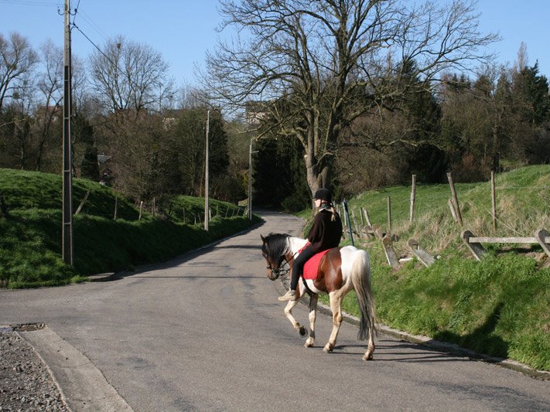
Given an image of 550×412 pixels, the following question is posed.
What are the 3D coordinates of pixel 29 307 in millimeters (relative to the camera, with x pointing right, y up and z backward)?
(-5976, -2462, -15360)

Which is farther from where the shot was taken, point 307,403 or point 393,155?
point 393,155

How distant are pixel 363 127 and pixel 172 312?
3685cm

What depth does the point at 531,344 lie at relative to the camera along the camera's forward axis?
914 cm

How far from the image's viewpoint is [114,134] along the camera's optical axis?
63.7m

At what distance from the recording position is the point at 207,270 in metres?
25.3

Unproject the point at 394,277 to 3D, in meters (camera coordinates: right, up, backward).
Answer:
(2.85, -1.71, -14.88)

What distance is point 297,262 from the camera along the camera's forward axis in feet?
34.5

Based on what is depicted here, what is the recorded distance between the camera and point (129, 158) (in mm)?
39865

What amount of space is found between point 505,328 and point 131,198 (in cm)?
3404

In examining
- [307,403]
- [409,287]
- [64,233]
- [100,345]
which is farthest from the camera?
[64,233]

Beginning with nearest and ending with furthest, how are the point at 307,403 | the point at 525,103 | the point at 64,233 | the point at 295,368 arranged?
the point at 307,403, the point at 295,368, the point at 64,233, the point at 525,103

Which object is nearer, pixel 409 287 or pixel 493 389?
pixel 493 389

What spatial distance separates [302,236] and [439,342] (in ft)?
110

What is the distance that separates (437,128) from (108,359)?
48.6 m

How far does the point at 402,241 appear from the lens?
17.2 meters

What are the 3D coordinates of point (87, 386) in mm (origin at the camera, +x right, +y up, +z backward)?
(-2280, -2187, -7657)

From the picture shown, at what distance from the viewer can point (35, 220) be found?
80.2ft

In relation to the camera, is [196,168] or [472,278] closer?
[472,278]

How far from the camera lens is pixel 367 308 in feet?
30.9

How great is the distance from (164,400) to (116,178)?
36640 mm

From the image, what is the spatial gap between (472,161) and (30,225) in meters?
46.4

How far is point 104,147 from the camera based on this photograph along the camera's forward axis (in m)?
78.8
